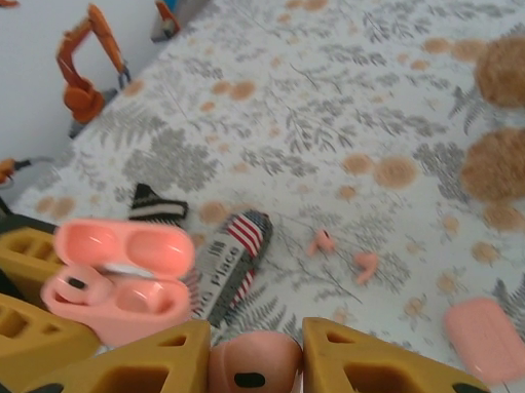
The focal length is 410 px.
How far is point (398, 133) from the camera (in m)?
0.45
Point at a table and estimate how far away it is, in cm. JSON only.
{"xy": [417, 71], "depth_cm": 49.1}
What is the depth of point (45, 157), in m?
0.72
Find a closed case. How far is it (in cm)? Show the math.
Location: (484, 338)
Endpoints: (460, 357), (514, 327)
Span in the image = sqrt((514 - 460)^2 + (357 - 327)^2) = 62 px
Physical span: about 4.4 cm
Distance from the camera = focal length * physical span / span in the image = 410 * 4.4 / 62 = 29.1 cm
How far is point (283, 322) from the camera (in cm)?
37.2
